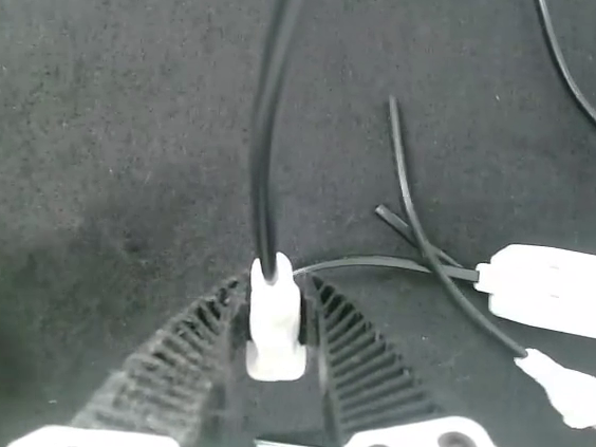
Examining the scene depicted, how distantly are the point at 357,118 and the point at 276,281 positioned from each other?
115 millimetres

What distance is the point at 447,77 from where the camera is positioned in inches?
8.34

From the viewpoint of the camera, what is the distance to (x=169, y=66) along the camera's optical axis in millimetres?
210

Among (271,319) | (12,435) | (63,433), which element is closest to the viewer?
(63,433)

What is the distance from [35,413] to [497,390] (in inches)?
7.67

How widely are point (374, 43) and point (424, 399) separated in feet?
0.55

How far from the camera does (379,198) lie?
8.21 inches

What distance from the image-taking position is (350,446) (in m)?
0.07

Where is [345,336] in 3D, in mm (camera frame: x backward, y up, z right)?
(-102, -24, 10)

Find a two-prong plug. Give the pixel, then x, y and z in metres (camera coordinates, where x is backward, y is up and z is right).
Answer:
(276, 341), at (-0.120, -0.030, -0.005)

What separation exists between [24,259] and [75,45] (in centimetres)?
9.4

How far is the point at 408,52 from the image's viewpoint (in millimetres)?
212

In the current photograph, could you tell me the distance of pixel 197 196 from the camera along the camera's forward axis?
207 millimetres

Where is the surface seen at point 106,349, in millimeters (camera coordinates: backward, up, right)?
(-202, -53, -80)

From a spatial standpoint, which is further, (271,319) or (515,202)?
(515,202)

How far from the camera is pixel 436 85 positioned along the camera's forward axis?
0.694 ft

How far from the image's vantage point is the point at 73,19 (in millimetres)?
210

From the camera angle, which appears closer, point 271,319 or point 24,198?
point 271,319
